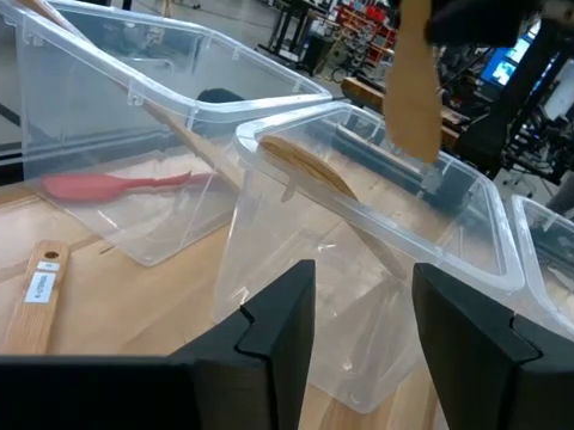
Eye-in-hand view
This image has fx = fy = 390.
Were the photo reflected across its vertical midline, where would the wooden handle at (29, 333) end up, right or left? right
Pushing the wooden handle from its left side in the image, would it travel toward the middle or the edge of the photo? the middle
